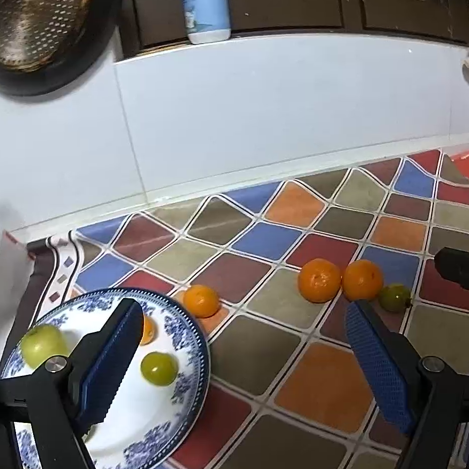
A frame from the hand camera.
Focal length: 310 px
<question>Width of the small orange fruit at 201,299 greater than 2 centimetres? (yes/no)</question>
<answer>Yes</answer>
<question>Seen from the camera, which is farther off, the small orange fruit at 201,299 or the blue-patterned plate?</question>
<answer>The small orange fruit</answer>
